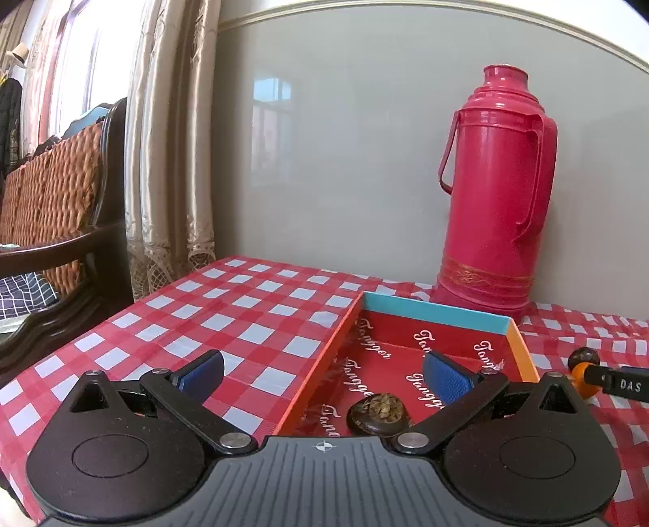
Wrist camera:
Is the distance from the camera to the surface at <95, 332> smaller than the distance from the camera to the surface at <168, 124>? Yep
Please report the distance between the lens and the surface at <455, 323>. 0.296 meters
From where this photo was taken, how far away is the surface at <519, 367>? 0.221 meters
Estimate the camera's range to the surface at <299, 459>. 0.055 meters
Find the real distance, not the image one, between the surface at <286, 302> and the surface at <95, 332>. 0.264 meters
For this photo, is the surface at <292, 271> or the surface at <286, 302> closer to the camera? The surface at <286, 302>
